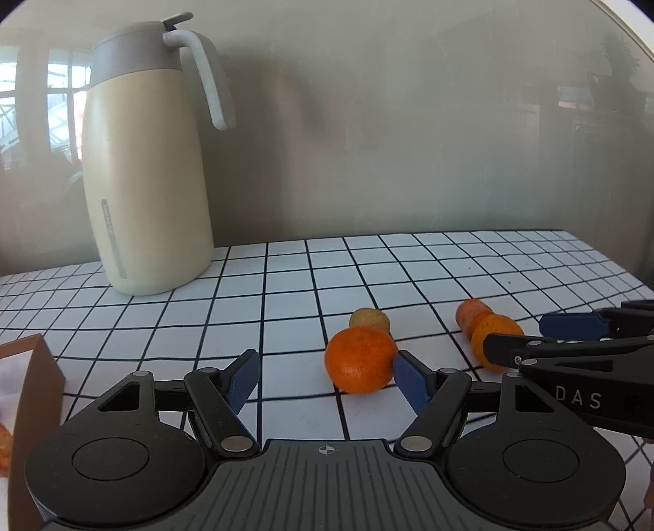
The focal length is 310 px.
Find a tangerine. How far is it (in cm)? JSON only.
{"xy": [359, 354], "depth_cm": 15.4}
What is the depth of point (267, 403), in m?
0.168
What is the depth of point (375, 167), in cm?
37.7
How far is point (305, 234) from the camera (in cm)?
40.9
